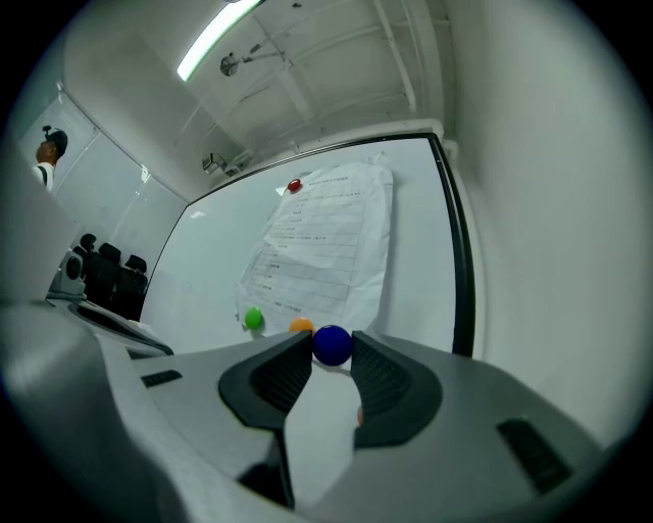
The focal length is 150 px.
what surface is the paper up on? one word Whiteboard
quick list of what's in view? gripper, board, printed paper, coloured round pieces, chairs, person, ceiling light
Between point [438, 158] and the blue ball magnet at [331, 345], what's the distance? about 11.5 in
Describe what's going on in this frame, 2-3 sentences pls A gripper with grey fingers and black ribbed tips is at a framed board, with a dark blue ball at its fingertips. A wrinkled printed sheet is on the board, with red, green and orange round pieces around its edges. Black chairs and a person in dark headgear are off to the left.
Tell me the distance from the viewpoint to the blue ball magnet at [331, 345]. about 4.0 in
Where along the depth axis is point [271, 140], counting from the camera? about 80.1 in
